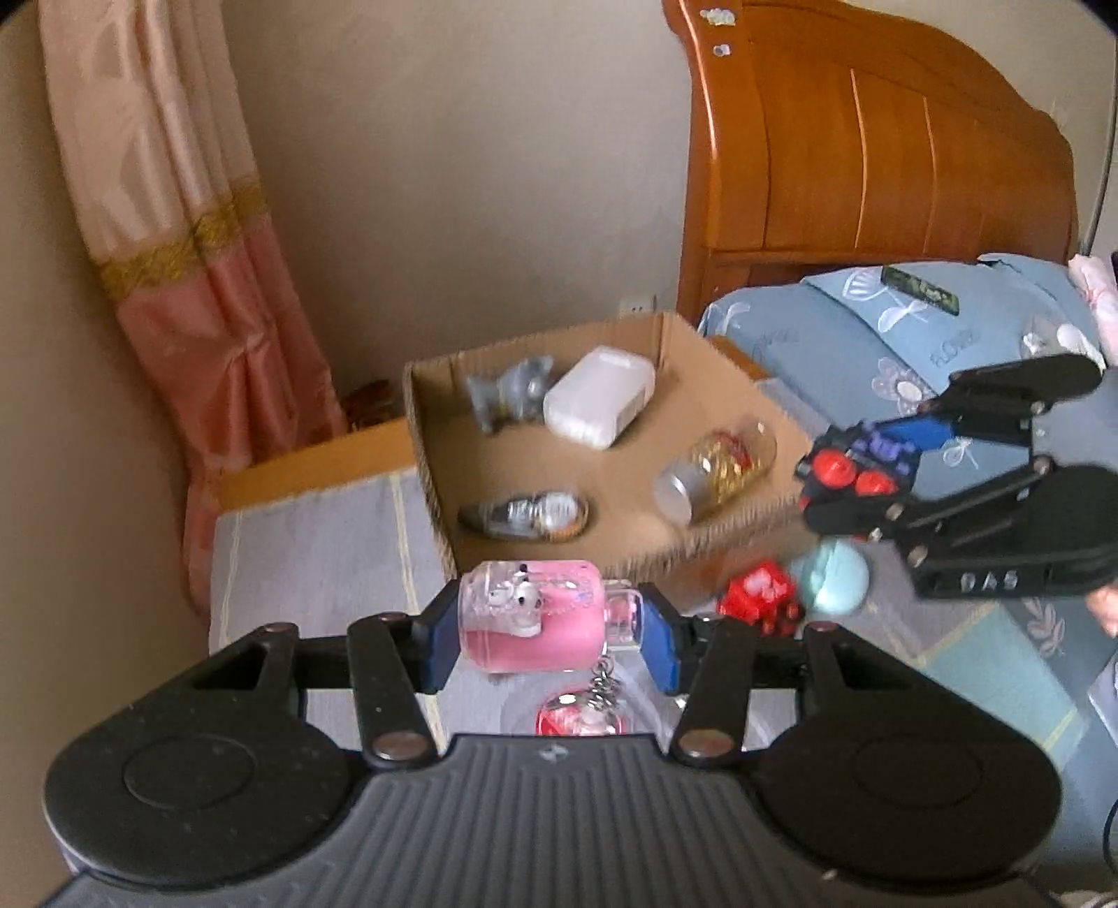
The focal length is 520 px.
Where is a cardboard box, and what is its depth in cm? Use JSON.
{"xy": [704, 392], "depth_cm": 44.6}
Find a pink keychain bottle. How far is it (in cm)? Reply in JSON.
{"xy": [525, 616], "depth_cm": 12.7}
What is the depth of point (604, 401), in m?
0.403
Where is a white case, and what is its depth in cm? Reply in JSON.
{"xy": [592, 405], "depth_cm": 40.1}
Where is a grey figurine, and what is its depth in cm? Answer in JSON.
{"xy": [514, 399], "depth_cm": 41.6}
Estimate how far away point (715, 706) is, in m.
0.068
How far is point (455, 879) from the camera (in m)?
0.038
